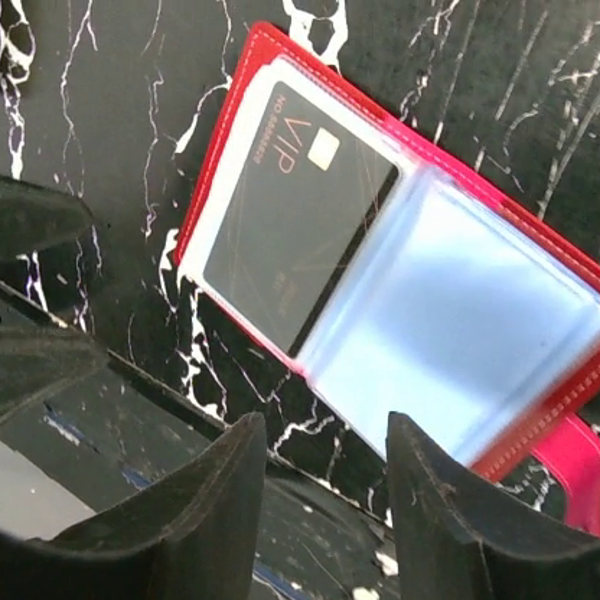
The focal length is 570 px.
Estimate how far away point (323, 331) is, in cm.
20.9
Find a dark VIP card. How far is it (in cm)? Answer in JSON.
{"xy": [312, 188], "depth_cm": 19.1}
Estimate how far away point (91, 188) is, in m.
0.262
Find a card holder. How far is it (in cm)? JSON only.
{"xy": [382, 270], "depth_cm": 18.9}
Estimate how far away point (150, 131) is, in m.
0.230
